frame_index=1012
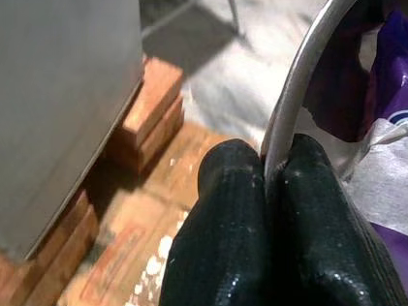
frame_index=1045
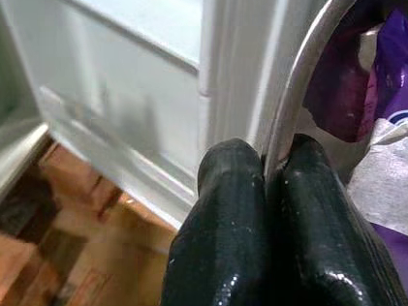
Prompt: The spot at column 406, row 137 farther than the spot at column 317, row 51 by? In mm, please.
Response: Roughly 27 millimeters

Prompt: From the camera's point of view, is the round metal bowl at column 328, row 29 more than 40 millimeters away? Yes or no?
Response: Yes

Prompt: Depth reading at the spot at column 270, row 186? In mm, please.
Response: Roughly 80 millimeters

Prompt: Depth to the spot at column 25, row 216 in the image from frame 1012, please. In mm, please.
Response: Roughly 582 millimeters

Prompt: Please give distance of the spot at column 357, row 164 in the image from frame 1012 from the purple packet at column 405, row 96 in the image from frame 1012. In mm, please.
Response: Roughly 25 millimeters

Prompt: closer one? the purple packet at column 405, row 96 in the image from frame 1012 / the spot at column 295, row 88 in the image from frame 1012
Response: The spot at column 295, row 88 in the image from frame 1012

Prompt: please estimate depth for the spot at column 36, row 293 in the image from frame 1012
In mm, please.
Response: Roughly 664 millimeters

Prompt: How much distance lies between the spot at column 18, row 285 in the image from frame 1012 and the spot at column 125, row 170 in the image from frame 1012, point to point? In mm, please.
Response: Roughly 371 millimeters

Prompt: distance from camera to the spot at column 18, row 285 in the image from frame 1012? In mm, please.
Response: Roughly 594 millimeters

